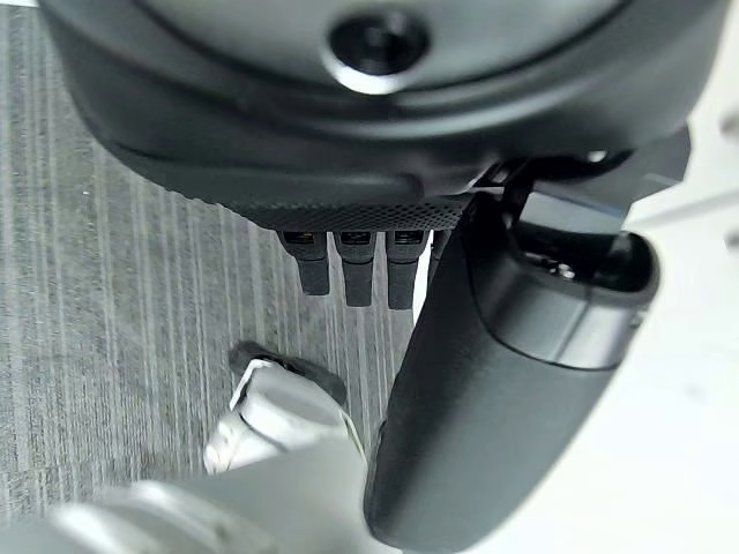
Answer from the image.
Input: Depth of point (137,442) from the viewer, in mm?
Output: 530 millimetres
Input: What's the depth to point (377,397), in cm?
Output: 65.0 centimetres
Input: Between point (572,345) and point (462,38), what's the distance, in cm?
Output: 4.7 centimetres
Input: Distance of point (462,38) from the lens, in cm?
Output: 4.2 centimetres
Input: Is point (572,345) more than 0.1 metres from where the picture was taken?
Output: no
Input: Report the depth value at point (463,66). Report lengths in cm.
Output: 4.5 centimetres
